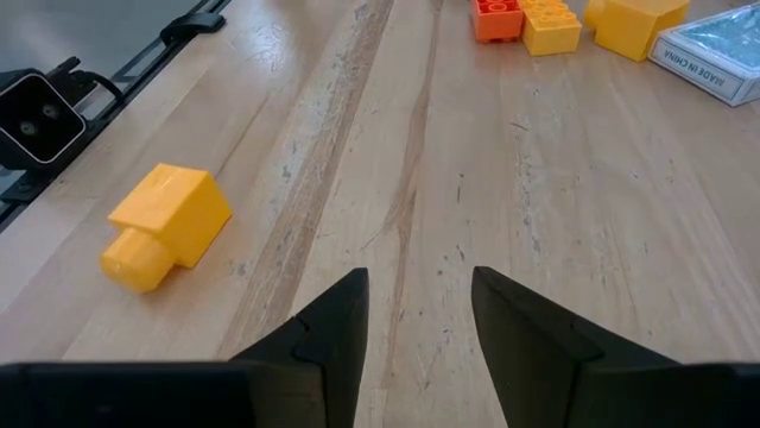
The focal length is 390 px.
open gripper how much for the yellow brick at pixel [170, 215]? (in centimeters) approx. 6.0 cm
